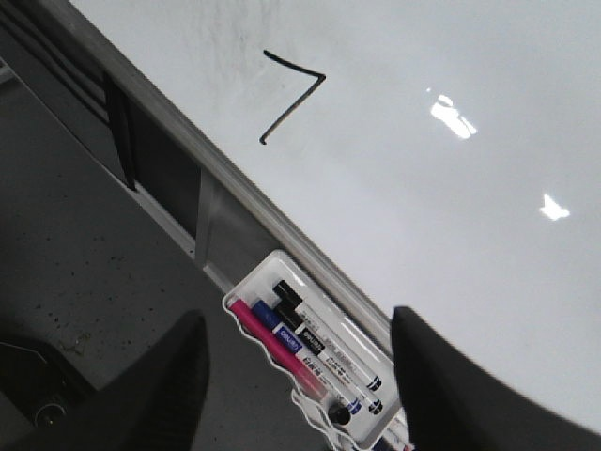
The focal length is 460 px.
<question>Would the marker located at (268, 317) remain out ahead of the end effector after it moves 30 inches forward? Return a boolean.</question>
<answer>false</answer>
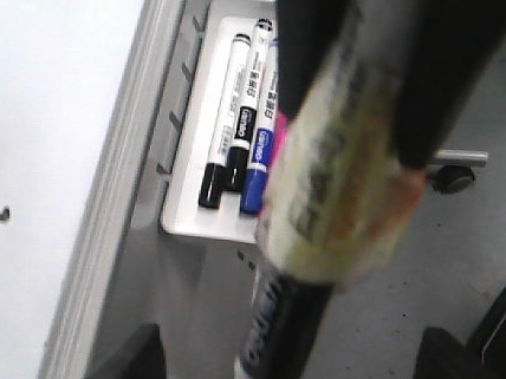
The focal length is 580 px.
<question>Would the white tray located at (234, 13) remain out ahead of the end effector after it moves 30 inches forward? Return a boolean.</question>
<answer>false</answer>
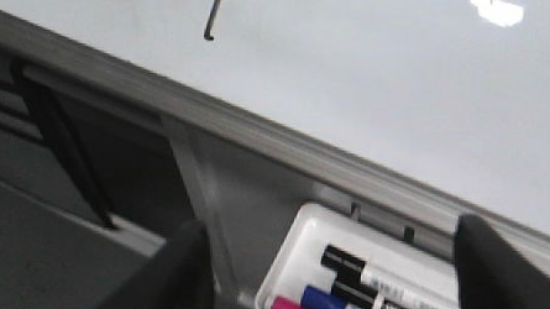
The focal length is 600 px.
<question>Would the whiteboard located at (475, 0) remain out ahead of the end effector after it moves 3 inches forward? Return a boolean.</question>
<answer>true</answer>
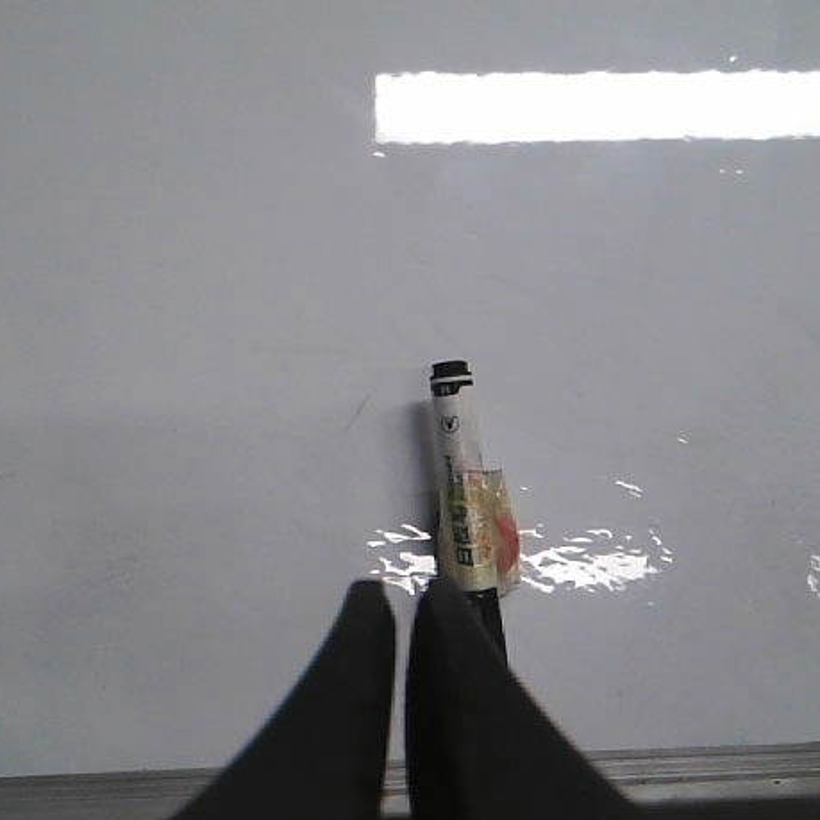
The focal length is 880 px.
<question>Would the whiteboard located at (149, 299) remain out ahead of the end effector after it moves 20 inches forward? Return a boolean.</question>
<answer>false</answer>
